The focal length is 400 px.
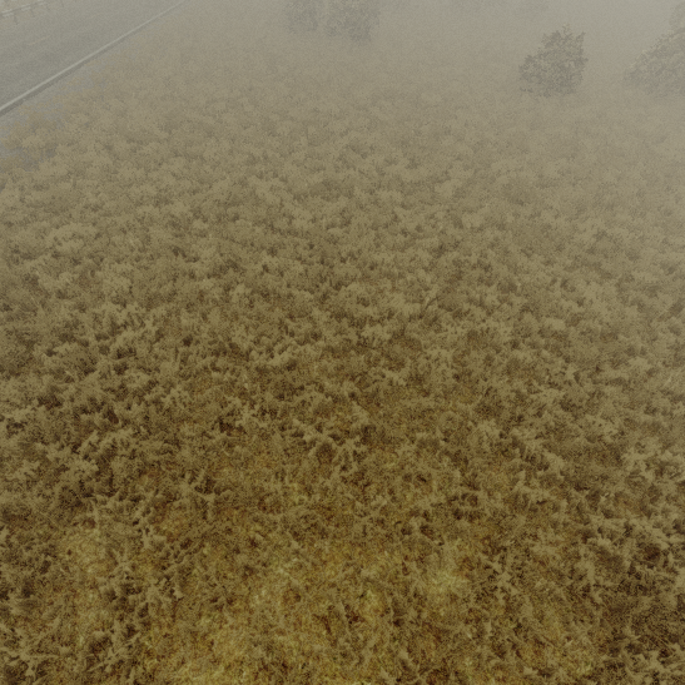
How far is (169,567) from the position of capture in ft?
18.4

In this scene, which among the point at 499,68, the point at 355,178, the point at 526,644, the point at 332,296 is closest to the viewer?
the point at 526,644

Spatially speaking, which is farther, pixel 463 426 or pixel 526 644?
pixel 463 426

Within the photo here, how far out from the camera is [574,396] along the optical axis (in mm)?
8067

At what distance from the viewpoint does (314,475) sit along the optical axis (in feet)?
22.4

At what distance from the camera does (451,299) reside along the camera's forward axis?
30.3ft

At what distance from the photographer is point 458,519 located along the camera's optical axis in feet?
21.5

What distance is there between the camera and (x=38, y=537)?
5732mm

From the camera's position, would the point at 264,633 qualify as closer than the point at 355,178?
Yes

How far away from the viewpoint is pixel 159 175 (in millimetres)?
12471

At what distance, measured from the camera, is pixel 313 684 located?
15.7ft

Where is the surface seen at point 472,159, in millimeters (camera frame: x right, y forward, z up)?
(4779, 14911, 6768)

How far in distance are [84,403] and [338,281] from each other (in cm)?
600

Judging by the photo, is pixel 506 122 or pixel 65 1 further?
pixel 65 1

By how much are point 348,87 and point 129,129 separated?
1045cm

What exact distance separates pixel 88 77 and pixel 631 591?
2684 cm

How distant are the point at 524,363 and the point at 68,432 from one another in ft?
29.1

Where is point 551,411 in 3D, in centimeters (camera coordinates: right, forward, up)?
(394, 780, -130)

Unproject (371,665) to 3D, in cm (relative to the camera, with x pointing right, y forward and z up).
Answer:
(36, 523, -413)

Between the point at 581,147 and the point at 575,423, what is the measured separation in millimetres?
13437

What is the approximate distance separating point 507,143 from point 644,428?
13.2 metres

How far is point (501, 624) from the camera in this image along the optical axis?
223 inches

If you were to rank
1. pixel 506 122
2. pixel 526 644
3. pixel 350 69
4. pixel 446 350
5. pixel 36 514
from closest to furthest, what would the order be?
pixel 526 644 → pixel 36 514 → pixel 446 350 → pixel 506 122 → pixel 350 69
